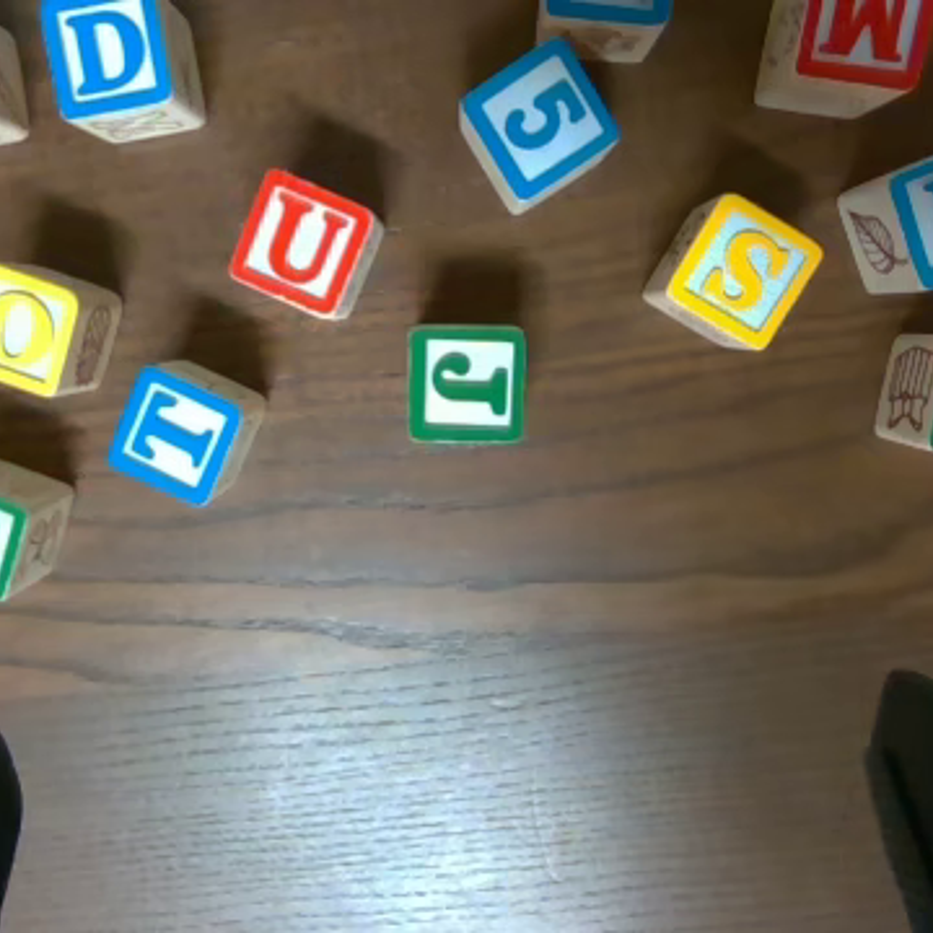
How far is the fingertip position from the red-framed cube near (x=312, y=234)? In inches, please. 6.1
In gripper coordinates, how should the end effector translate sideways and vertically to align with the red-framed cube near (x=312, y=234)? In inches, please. left: 1.1 and up: 1.4
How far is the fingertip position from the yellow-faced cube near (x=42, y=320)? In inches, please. 7.0
